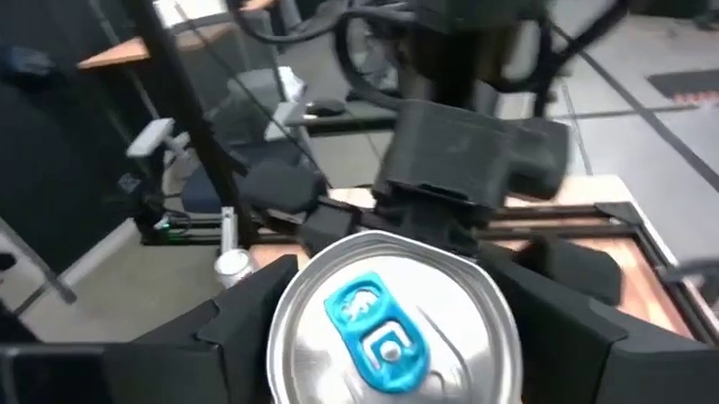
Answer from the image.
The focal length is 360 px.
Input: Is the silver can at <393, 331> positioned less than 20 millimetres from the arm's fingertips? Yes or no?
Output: no
